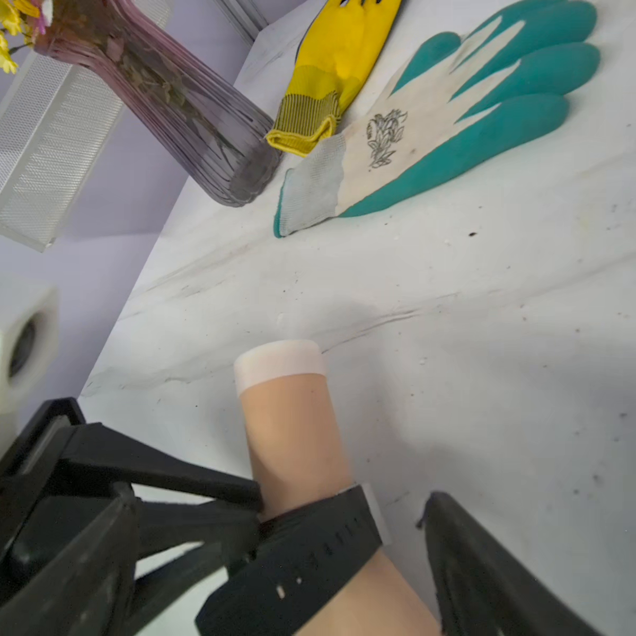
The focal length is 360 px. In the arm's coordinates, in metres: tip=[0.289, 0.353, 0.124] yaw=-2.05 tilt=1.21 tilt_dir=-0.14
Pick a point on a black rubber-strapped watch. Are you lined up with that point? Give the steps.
Black rubber-strapped watch: at (320, 541)
Going straight down, the gripper lands at: (436, 542)
Offset right in the image ≈ -0.020 m
Offset up in the image ≈ -0.003 m
Image right, in the arm's axes = (cos(yaw), sin(yaw)) = (cos(-2.05), sin(-2.05)) = (-0.461, -0.887)
Image up, in the arm's axes = (-sin(yaw), cos(yaw)) = (0.887, -0.461)
Move = offset right × image right + offset up × image up = -0.020 × (-0.461, -0.887) + (-0.003) × (0.887, -0.461) = (0.007, 0.019) m
Target = tip + move = (0.289, 0.353) + (0.007, 0.019) = (0.296, 0.372) m
Length of the move = √(0.007² + 0.019²) = 0.02025 m
Lined up (within 0.02 m)? 0.02025 ≥ 0.02, so no
